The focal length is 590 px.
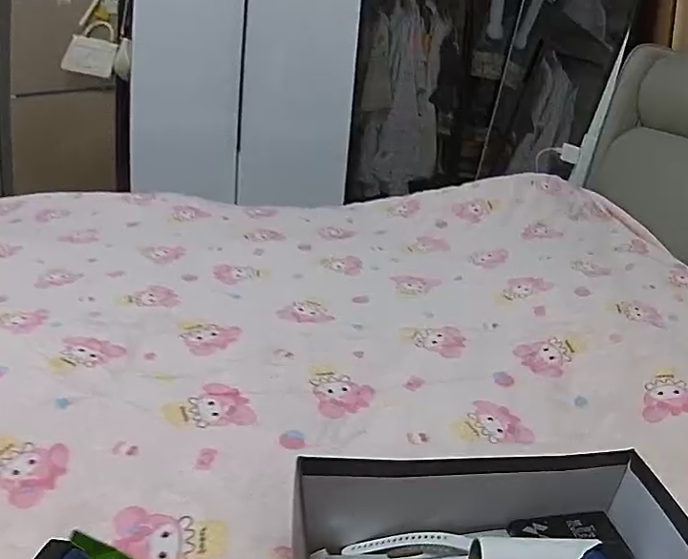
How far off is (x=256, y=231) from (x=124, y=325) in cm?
47.4

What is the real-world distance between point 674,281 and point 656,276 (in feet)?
0.115

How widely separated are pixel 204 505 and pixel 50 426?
19.8cm

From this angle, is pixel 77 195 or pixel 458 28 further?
pixel 458 28

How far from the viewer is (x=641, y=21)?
150.4cm

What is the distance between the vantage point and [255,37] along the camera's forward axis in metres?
1.892

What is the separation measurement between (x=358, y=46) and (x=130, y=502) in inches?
72.88

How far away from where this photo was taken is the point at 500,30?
1993 mm

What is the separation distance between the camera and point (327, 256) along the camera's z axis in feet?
3.637

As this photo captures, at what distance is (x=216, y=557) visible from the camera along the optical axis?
422 mm

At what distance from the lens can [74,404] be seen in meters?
0.574

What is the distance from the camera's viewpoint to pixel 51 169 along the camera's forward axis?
79.72 inches

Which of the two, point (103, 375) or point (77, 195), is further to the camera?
point (77, 195)

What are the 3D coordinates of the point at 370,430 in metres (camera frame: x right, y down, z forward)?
(0.029, 0.161, 0.617)

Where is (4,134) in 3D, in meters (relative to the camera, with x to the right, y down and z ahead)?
(-1.522, -0.722, 2.313)

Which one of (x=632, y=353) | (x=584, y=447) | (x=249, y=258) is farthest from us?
(x=249, y=258)

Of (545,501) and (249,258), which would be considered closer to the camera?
(545,501)

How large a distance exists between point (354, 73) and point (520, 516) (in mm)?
1776

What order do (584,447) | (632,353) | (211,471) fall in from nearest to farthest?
1. (211,471)
2. (584,447)
3. (632,353)

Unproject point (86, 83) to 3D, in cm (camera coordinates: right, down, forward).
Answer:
(-91.6, -74.5, 191.9)

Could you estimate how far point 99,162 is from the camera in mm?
2035

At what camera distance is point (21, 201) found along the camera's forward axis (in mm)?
1295

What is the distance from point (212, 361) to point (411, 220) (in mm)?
714
